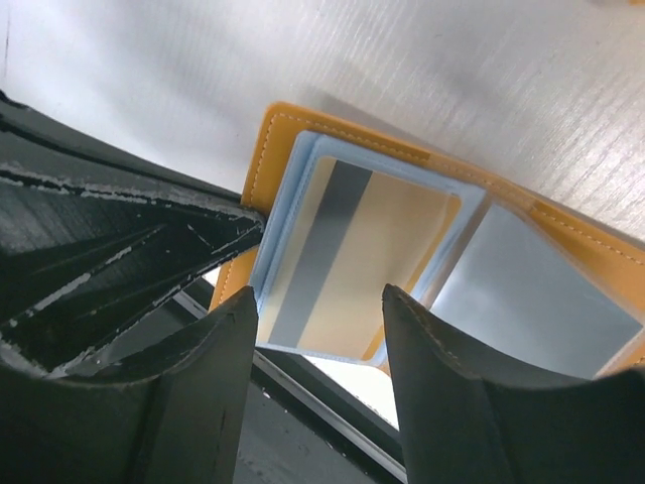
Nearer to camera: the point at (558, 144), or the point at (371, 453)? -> the point at (558, 144)
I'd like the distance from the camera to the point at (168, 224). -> 116 millimetres
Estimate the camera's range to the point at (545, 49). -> 125 millimetres
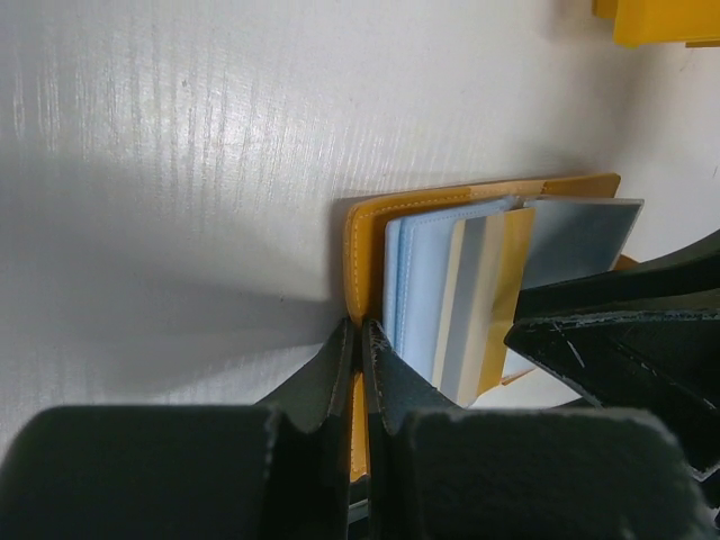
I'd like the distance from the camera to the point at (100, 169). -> 96 millimetres
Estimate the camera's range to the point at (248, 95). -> 108 millimetres
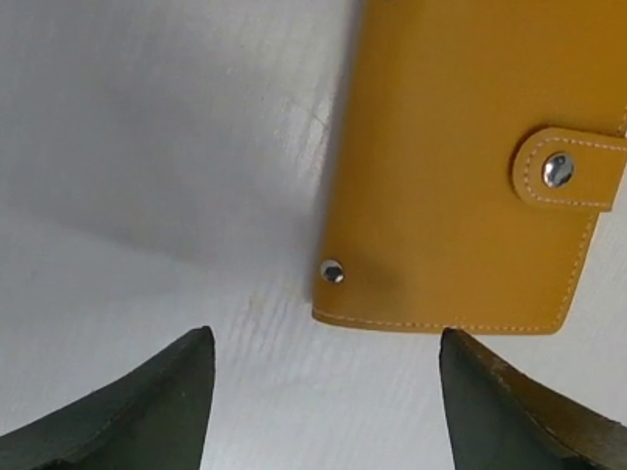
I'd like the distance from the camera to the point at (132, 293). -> 163 millimetres
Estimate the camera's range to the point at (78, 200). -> 151 millimetres
